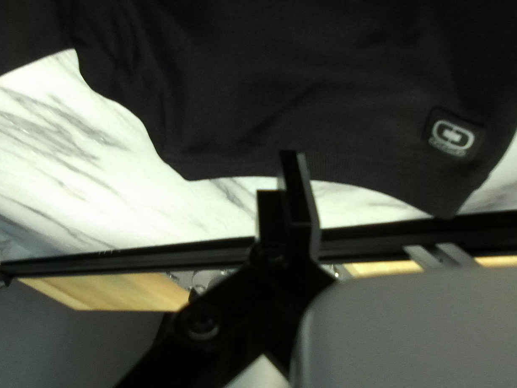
**Question:** how wide would u say the small badge at <453, 135> is
Report lengths in metres. A rough figure will do. Tell me briefly.
**Answer:** 0.02 meters, roughly.

**Question:** From where this photo was taken, how far away is the small badge at <453, 135>? Report lengths in metres. A rough figure will do. Tell me briefly.
**Answer:** Maybe 0.19 meters.

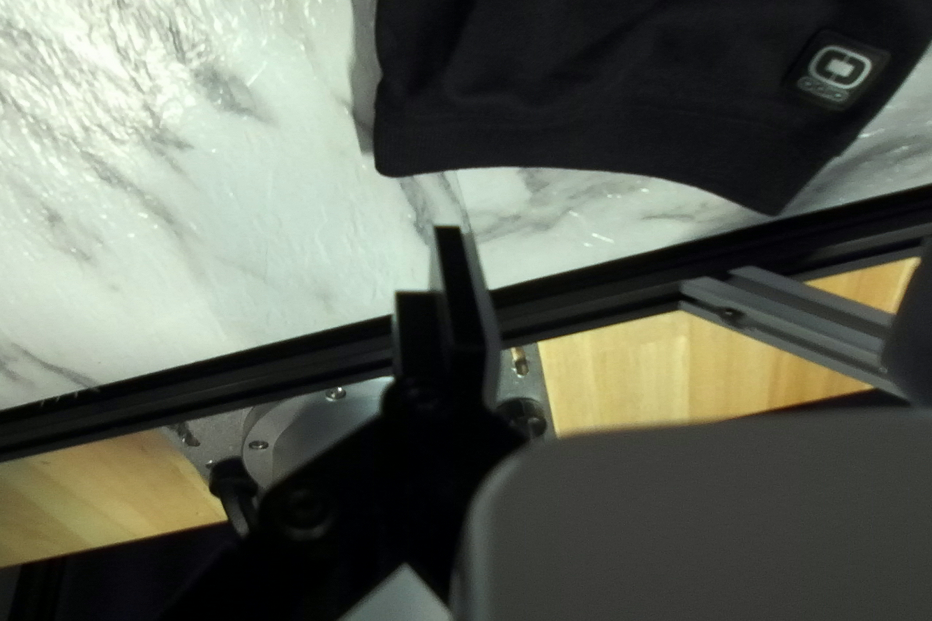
**Question:** From where this photo was taken, how far away is the small badge at <840, 65>? Report lengths in metres. A rough figure will do. Tell me briefly.
**Answer:** Maybe 0.23 meters.

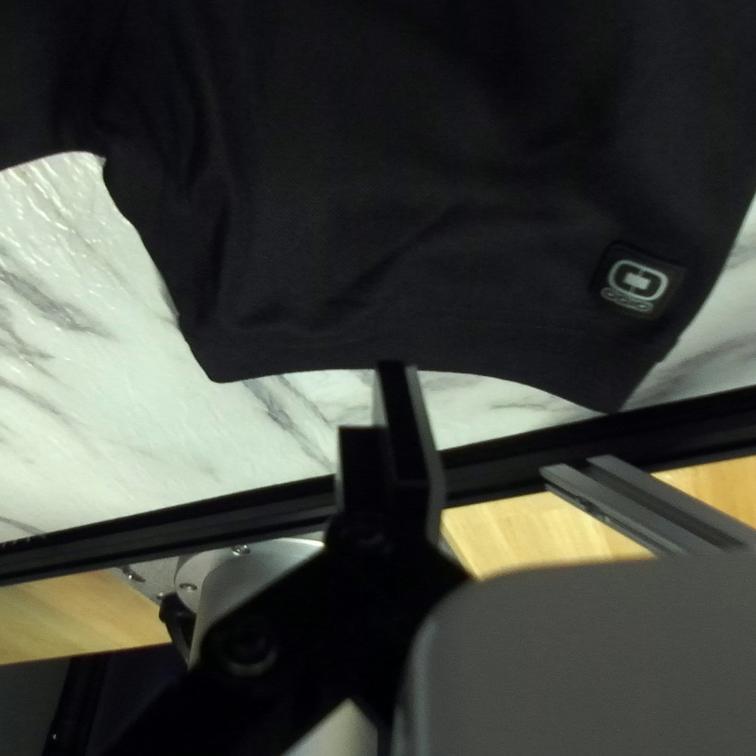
**Question:** From where this photo was taken, how far away is the small badge at <636, 282>? Report lengths in metres. A rough figure will do. Tell me briefly.
**Answer:** Maybe 0.23 meters.

